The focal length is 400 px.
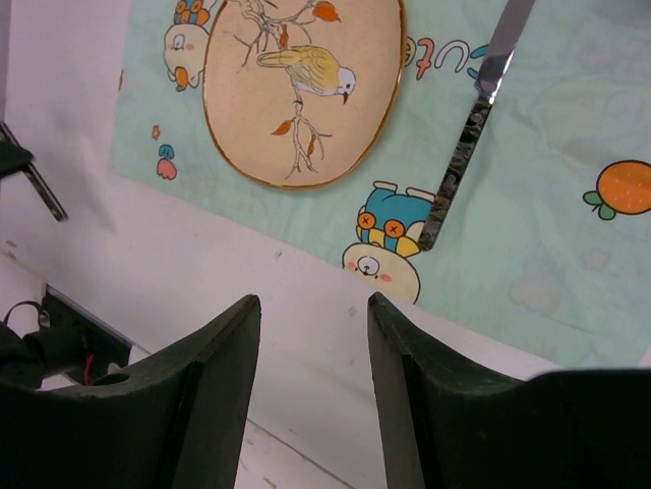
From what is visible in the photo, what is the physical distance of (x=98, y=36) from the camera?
1.595 feet

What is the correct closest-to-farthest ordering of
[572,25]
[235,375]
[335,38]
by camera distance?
1. [235,375]
2. [572,25]
3. [335,38]

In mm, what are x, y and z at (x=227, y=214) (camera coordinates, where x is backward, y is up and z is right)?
(-412, 34, -102)

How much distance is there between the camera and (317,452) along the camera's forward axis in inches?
15.24

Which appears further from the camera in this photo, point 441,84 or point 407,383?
point 441,84

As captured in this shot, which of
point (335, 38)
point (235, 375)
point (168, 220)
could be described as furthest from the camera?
point (168, 220)

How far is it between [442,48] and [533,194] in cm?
12.5

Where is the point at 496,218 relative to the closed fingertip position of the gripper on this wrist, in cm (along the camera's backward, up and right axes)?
(-13.9, 4.0, 12.7)

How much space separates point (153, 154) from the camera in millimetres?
457

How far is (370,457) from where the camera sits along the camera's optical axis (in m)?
0.36

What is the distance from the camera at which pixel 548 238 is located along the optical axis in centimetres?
27.4

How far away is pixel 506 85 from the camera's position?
0.28 metres

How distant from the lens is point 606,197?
255mm

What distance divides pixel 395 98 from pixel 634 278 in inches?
7.82

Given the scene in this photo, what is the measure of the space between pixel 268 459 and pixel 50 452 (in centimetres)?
42.4

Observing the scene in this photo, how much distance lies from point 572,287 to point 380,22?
0.24 meters

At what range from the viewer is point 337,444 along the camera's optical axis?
375mm

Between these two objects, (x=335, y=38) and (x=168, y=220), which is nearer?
(x=335, y=38)

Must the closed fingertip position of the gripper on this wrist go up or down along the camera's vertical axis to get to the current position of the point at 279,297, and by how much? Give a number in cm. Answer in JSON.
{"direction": "down", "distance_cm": 3.0}

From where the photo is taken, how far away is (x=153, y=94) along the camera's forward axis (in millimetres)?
447

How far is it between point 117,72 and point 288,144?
270 mm

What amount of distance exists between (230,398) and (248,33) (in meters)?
0.36

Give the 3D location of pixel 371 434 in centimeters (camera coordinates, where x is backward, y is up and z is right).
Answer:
(-35.6, -16.6, 4.0)

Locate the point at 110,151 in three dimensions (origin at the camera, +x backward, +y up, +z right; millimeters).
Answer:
(-495, 119, -269)

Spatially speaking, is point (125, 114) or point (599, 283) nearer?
point (599, 283)

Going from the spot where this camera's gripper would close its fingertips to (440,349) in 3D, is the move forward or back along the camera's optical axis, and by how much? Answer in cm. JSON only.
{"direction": "back", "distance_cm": 5.8}

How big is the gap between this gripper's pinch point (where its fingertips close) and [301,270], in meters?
0.23
